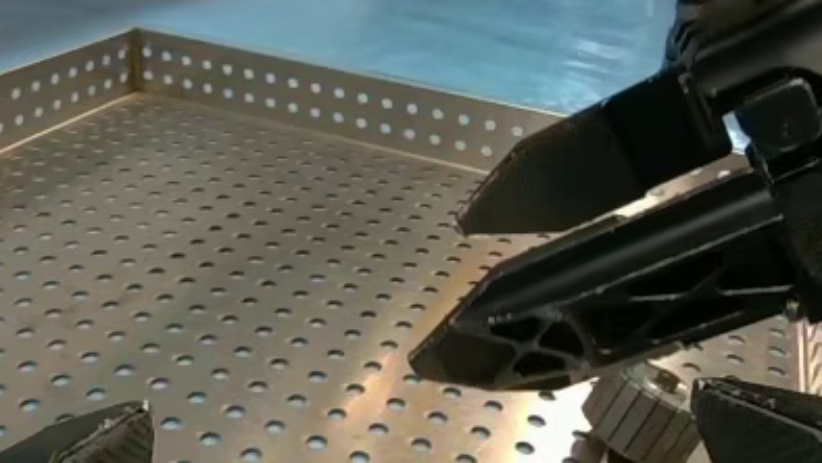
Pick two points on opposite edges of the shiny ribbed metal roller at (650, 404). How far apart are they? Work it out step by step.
Physical size ≈ 2.9 cm
Edges: (622, 455), (669, 372)
Apparent size = √((669 − 622)² + (455 − 372)²) = 95 px
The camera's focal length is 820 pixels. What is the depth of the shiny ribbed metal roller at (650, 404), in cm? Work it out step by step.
Distance from the camera = focal length × physical size / apparent size = 820 × 2.9 / 95 = 25.0 cm
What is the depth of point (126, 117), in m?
0.46
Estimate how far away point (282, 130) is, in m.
0.47
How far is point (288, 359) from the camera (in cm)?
29.2
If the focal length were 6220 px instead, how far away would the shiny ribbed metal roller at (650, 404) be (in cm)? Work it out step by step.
Distance from the camera = focal length × physical size / apparent size = 6220 × 2.9 / 95 = 189.9 cm
